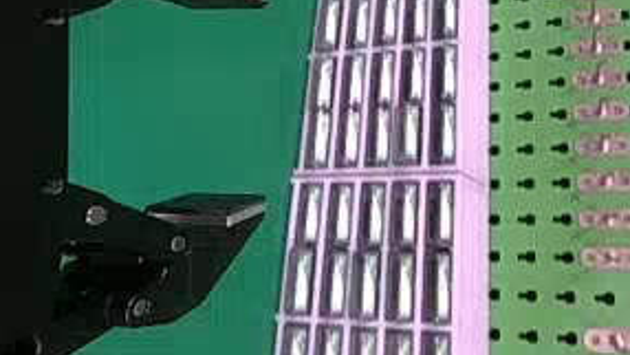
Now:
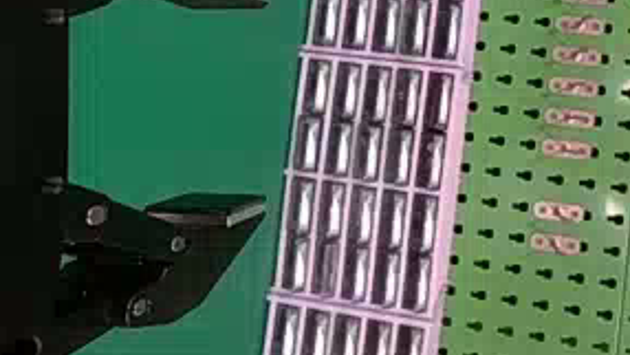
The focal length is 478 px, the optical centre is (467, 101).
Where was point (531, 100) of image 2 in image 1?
[561, 204]
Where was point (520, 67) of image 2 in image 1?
[542, 168]
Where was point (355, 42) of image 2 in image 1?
[347, 160]
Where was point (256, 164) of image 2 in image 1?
[233, 310]
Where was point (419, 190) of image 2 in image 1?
[426, 327]
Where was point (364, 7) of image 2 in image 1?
[355, 121]
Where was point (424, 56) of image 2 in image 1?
[419, 164]
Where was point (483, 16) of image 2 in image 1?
[493, 117]
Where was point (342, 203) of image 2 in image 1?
[339, 353]
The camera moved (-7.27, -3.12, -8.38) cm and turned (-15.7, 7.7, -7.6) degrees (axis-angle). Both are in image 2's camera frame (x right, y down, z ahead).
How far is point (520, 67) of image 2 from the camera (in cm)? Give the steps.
Match in image 1: (542, 168)
Lens distortion: small
Without the rotation = (542, 168) rotated by (15.7, -7.7, 7.6) degrees = (476, 41)
Disparity in x = 476 - 520 = -44 px
Pixels from centre = 476 - 467 = 9 px
Depth = (focal length * move right - pixels from centre * move ahead) / disparity = (478 * (-7.27) - 9 * (-8.38)) / (-44) = (-3475.06 - (-75.42)) / (-44) = -3399.64 / (-44) = 77.3 cm
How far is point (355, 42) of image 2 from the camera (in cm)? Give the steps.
Match in image 1: (347, 160)
Lens distortion: small
Without the rotation = (347, 160) rotated by (15.7, -7.7, 7.6) degrees = (276, 6)
Disparity in x = 276 - 355 = -79 px
Pixels from centre = 276 - 467 = -191 px
Depth = (focal length * move right - pixels from centre * move ahead) / disparity = (478 * (-7.27) - (-191) * (-8.38)) / (-79) = (-3475.06 - 1600.58) / (-79) = -5075.64 / (-79) = 64.2 cm
